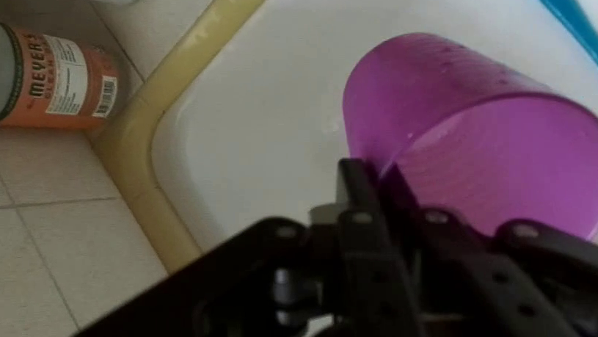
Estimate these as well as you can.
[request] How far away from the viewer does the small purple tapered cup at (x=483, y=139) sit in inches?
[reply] around 8.1 inches
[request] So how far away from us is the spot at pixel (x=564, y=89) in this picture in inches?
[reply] around 17.2 inches
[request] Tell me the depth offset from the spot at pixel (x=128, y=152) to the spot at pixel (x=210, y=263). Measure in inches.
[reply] around -12.3 inches
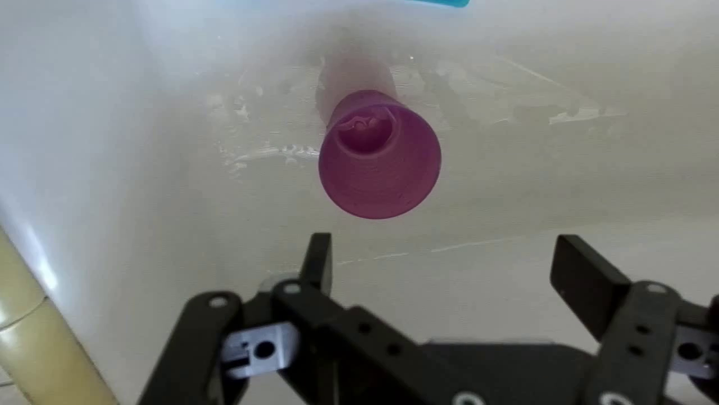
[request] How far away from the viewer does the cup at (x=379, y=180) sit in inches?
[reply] around 12.0 inches
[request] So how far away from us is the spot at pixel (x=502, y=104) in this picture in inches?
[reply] around 12.9 inches
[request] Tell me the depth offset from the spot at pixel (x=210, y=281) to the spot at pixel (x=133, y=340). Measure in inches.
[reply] around -4.0 inches
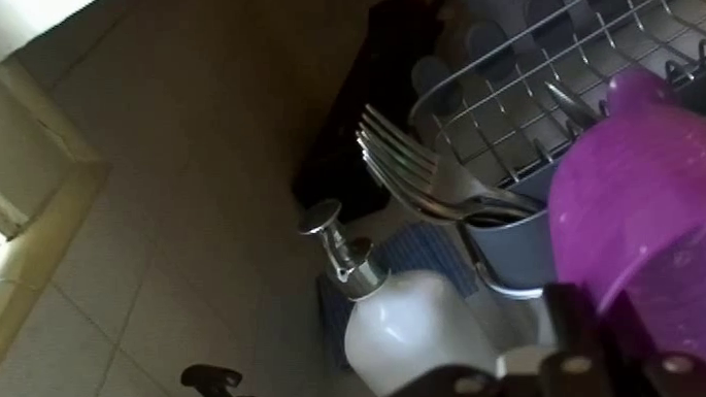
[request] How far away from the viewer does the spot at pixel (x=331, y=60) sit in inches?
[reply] around 53.9 inches
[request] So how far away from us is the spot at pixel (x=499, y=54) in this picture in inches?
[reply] around 28.1 inches
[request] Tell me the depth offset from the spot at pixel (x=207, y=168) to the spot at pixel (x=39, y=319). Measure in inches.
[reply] around -11.7 inches
